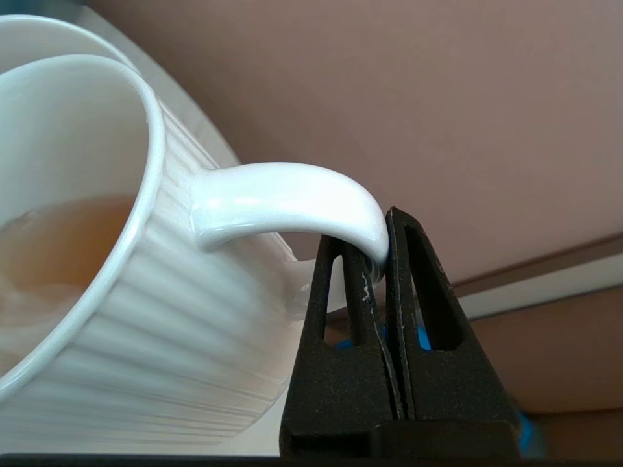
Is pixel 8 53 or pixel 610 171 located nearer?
pixel 8 53

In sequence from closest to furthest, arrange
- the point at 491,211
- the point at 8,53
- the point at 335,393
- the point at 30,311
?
1. the point at 335,393
2. the point at 30,311
3. the point at 8,53
4. the point at 491,211

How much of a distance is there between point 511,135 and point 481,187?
68mm

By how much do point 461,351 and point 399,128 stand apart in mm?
309

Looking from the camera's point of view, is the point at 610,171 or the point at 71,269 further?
the point at 610,171

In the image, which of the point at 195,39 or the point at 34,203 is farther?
the point at 195,39

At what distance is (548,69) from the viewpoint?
284 millimetres

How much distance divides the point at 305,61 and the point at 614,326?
40.3 centimetres

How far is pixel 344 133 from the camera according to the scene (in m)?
0.39

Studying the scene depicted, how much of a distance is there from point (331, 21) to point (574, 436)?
2.080 ft

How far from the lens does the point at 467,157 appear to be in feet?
1.21

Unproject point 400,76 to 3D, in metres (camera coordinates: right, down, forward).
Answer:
(0.069, -0.122, 0.321)

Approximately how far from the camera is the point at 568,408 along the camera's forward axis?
21.89 inches

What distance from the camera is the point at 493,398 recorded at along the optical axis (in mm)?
71

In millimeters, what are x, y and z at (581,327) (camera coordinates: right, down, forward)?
(297, 104, 434)

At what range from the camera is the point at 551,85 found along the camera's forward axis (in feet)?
0.96

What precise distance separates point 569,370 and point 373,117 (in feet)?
1.27

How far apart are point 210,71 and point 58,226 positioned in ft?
0.86

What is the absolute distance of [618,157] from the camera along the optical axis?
12.93 inches

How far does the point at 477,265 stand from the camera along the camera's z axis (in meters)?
0.49

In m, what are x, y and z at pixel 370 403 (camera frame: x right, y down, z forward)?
(0.011, 0.030, 0.074)

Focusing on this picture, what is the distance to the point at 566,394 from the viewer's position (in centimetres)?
52.6

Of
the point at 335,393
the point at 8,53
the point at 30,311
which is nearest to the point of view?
the point at 335,393
